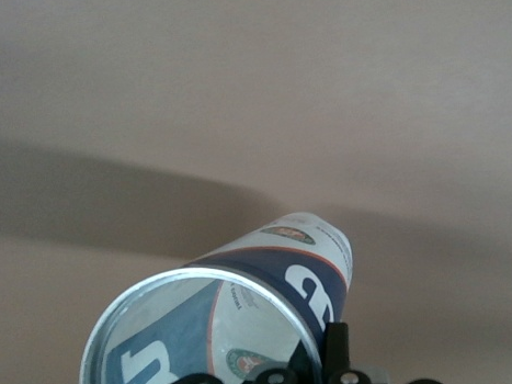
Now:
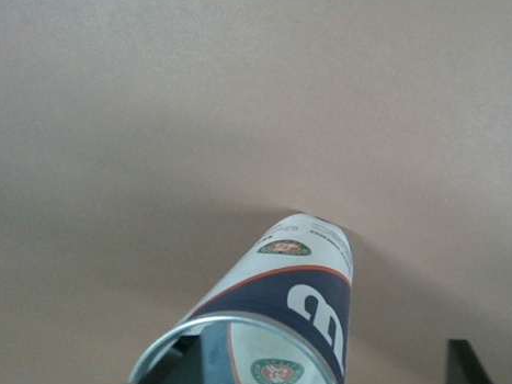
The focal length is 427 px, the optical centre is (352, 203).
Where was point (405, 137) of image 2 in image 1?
[347, 171]
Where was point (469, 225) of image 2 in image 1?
[400, 229]
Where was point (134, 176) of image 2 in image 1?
[113, 235]
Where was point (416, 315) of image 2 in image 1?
[367, 300]
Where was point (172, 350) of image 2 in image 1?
on the gripper
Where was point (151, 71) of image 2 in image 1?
[115, 142]
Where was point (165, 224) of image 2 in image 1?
[149, 270]
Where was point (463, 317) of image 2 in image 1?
[401, 294]
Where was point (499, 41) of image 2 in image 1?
[412, 89]
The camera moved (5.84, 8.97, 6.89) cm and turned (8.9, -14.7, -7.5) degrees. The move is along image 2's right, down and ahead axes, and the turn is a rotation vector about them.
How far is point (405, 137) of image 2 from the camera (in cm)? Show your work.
Match in image 1: (347, 171)
Lens distortion: small
Without the rotation = (347, 171) rotated by (-8.9, 14.7, 7.5) degrees = (459, 245)
Parallax in y = 245 - 137 = 108 px
Pixels from centre = 245 - 203 = 42 px
Depth = (focal length * move down - pixels from centre * move ahead) / parallax = (427 * 8.97 - 42 * 6.89) / 108 = (3830.19 - 289.38) / 108 = 3540.81 / 108 = 32.8 cm
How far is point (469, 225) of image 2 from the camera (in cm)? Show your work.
Match in image 1: (400, 229)
Lens distortion: small
Without the rotation = (400, 229) rotated by (-8.9, 14.7, 7.5) degrees = (511, 315)
Parallax in y = 315 - 225 = 90 px
Pixels from centre = 315 - 203 = 112 px
Depth = (focal length * move down - pixels from centre * move ahead) / parallax = (427 * 8.97 - 112 * 6.89) / 90 = (3830.19 - 771.68) / 90 = 3058.51 / 90 = 34.0 cm
